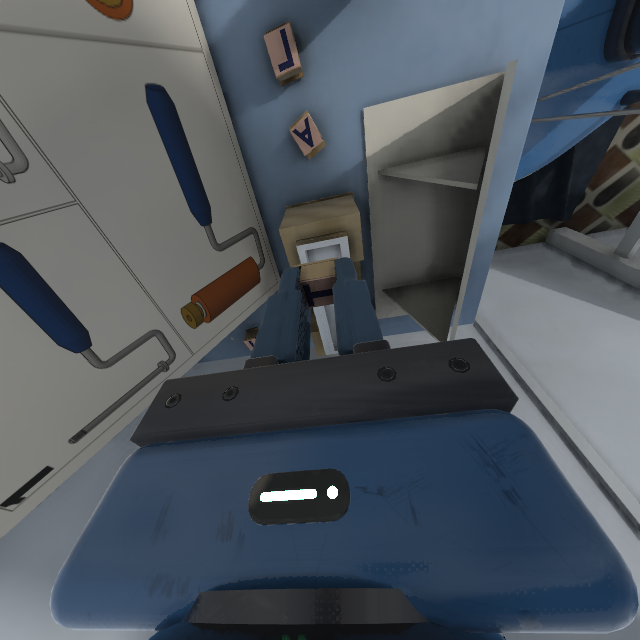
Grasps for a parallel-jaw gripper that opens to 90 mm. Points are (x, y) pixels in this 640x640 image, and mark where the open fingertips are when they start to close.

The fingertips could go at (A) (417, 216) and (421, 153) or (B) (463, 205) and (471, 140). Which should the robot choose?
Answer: B

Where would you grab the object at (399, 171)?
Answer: [[441, 213], [474, 131]]

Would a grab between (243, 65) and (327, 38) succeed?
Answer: Yes

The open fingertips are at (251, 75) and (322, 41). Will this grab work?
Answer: Yes

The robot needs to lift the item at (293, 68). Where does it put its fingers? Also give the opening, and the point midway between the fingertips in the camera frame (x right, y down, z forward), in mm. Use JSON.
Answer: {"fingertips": [[261, 72], [312, 47]], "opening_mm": 42, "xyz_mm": [-26, -201, 182]}

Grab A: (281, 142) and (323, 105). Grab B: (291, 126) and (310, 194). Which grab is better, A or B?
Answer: A

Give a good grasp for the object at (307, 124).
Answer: [[289, 151], [327, 118]]

